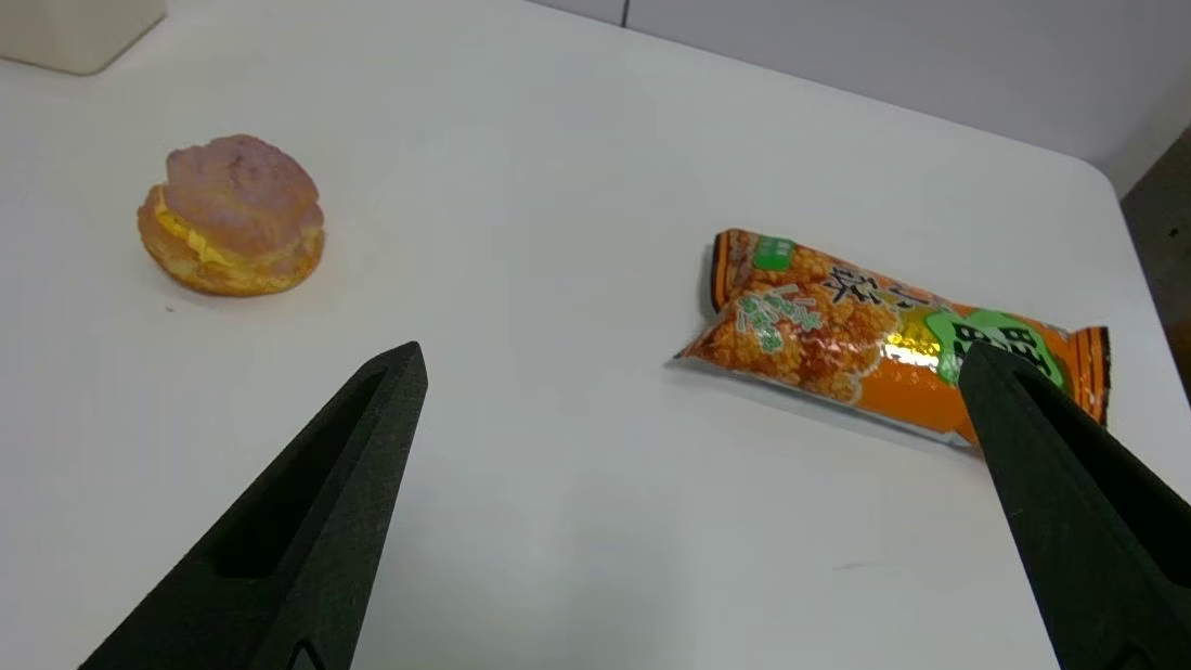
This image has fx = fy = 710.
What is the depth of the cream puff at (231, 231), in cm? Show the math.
Physical span ≈ 7.2 cm
Endpoints: (223, 137), (237, 296)
Span in pixels = √((237 - 223)² + (296 - 137)²) = 160 px
Depth = focal length × physical span / span in pixels = 710 × 7.2 / 160 = 31.9 cm
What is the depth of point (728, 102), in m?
0.514
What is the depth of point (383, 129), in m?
0.430
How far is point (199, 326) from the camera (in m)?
0.327
